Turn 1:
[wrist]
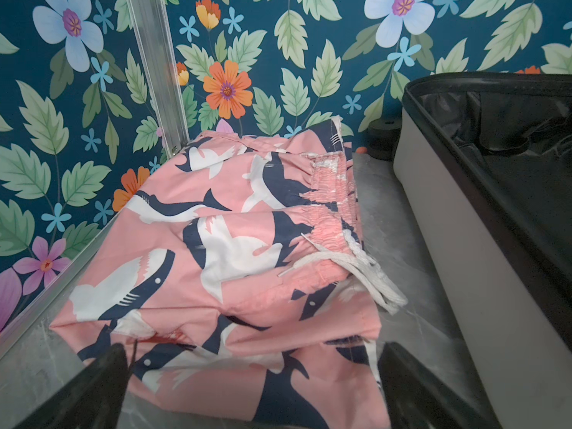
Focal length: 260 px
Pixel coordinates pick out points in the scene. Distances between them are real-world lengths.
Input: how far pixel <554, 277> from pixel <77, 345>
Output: 27.7 cm
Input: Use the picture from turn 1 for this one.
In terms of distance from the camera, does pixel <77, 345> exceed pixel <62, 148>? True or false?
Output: False
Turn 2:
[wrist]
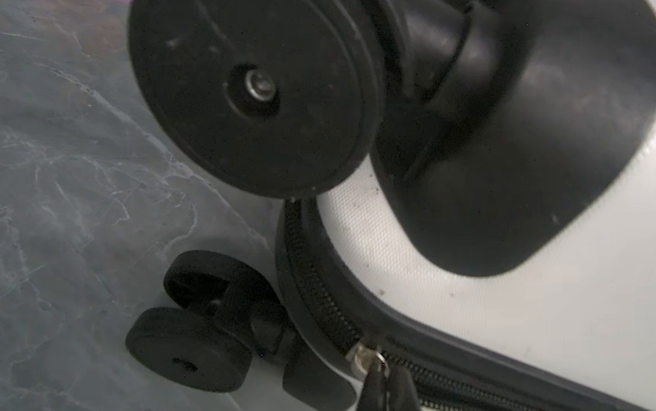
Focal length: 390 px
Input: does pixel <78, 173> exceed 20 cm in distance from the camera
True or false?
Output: True
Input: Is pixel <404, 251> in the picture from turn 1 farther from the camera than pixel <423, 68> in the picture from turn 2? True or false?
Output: True
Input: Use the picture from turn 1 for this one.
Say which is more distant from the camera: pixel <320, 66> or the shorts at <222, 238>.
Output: Pixel <320, 66>
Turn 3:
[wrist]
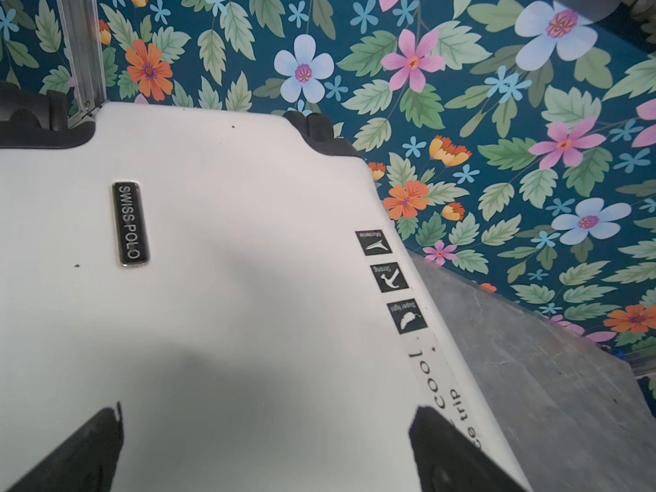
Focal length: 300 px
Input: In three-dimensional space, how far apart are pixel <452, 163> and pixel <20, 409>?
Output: 56.0 cm
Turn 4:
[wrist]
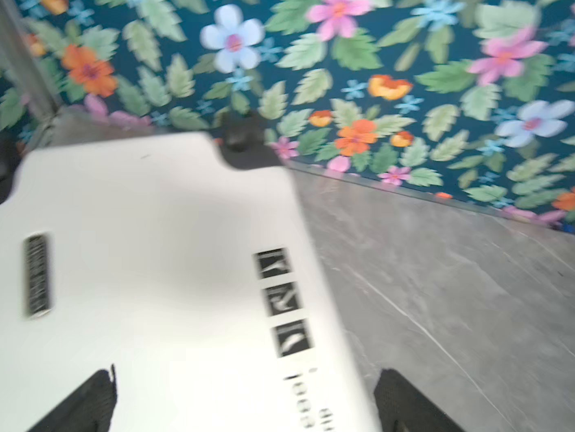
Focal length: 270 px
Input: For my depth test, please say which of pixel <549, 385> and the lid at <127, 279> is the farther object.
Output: Pixel <549, 385>
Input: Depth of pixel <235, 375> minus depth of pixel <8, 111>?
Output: -22.7 cm
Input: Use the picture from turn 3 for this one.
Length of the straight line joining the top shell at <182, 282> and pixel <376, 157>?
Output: 43.1 cm
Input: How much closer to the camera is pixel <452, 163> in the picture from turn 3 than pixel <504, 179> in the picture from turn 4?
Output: 8.6 cm
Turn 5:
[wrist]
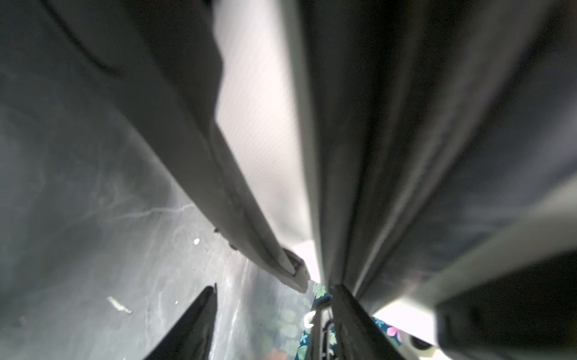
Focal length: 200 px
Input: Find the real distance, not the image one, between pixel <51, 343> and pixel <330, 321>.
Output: 16.4 cm
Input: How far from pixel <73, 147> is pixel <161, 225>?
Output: 5.4 cm
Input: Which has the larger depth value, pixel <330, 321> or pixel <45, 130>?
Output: Pixel <330, 321>
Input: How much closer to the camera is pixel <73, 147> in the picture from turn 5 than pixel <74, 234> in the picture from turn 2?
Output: 18.7 cm
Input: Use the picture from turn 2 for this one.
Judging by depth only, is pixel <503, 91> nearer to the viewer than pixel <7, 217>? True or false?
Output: True
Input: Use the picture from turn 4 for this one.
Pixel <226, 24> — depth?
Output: 39.3 cm
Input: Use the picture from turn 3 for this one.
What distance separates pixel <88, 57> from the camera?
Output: 44.8 cm
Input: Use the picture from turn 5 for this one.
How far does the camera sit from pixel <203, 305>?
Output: 7.8 cm
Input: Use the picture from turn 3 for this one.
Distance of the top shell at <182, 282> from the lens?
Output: 16.8 cm
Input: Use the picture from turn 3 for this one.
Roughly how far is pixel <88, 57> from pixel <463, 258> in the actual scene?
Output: 75.4 cm
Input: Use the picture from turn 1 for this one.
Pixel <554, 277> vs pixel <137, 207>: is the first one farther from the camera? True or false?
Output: False
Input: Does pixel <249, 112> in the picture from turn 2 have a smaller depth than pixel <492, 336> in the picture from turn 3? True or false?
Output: True
